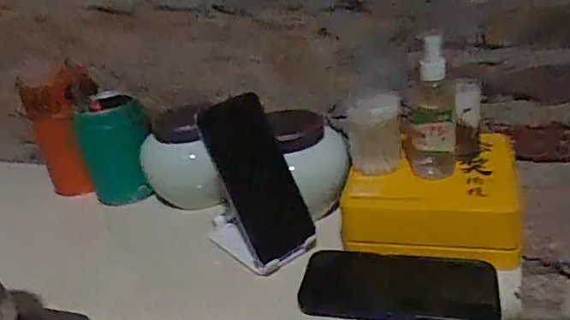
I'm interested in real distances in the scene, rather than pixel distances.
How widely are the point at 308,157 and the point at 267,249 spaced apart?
11.4 centimetres

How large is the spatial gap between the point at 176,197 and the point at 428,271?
1.037 ft

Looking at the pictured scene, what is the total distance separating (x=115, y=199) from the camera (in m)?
0.71

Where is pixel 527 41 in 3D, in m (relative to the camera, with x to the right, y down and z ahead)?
(0.264, -0.129, 0.580)

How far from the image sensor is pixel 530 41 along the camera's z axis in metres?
0.58

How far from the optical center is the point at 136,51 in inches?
29.59

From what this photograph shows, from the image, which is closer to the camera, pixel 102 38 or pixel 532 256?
pixel 532 256

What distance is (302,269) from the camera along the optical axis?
504 mm

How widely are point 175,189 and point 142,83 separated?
0.720ft

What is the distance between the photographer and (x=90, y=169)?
2.312 feet

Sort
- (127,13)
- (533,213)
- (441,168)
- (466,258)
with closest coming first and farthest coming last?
(466,258)
(441,168)
(533,213)
(127,13)

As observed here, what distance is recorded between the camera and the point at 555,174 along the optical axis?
616 millimetres

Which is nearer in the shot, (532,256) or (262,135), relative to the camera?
(262,135)

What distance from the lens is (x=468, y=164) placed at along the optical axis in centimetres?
54.1

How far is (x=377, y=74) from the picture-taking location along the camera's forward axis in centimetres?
64.9

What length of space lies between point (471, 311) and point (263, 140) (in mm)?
259

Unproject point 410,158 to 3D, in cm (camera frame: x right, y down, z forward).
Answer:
(12.6, -0.1, 53.5)

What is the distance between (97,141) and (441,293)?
1.503ft

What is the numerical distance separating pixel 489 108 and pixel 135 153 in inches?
17.27

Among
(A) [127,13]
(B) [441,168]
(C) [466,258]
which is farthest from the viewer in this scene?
(A) [127,13]

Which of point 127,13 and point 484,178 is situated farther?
point 127,13

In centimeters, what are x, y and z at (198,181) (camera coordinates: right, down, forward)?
(-10.5, 2.6, 64.1)

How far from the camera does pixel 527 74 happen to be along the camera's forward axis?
0.59 meters
